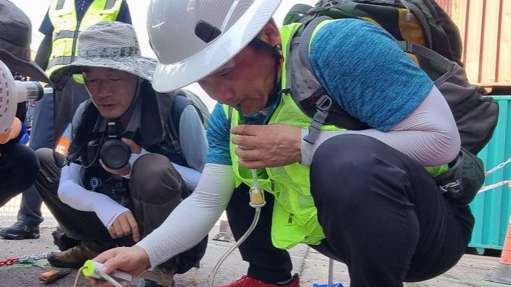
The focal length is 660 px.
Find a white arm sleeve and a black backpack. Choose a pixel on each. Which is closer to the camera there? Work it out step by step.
White arm sleeve: pixel (410, 133), depth ~ 130.7 cm
Black backpack: pixel (411, 37), depth ~ 146.5 cm
Depths: 130.7 < 146.5
Closer to the camera: white arm sleeve
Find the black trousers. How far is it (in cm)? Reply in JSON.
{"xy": [368, 226], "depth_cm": 125.4}
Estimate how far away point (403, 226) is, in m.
1.27
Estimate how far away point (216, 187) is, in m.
1.61
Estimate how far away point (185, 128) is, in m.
1.97
